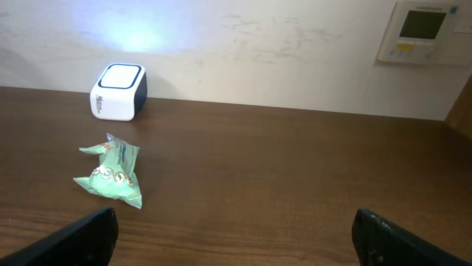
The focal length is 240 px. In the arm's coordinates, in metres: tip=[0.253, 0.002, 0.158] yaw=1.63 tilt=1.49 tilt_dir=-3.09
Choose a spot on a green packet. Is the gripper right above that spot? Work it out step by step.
Green packet: pixel (110, 183)
Going straight down, the gripper lands: below the picture
Offset right in the picture: about -0.146 m
Offset up in the picture: about 0.162 m
Picture right, in the arm's axes = (cos(yaw), sin(yaw)) = (cos(1.63), sin(1.63)) = (-0.059, 0.998)
Picture up, in the arm's axes = (-sin(yaw), cos(yaw)) = (-0.998, -0.059)
Move = offset right * picture right + offset up * picture up = -0.146 * (-0.059, 0.998) + 0.162 * (-0.998, -0.059) = (-0.153, -0.155) m
New position = tip + move = (0.253, 0.002) + (-0.153, -0.155) = (0.100, -0.153) m
Length of the move = sqrt((-0.153)^2 + (-0.155)^2) = 0.218 m
Lined up (within 0.02 m)? 0.218 >= 0.02, so no
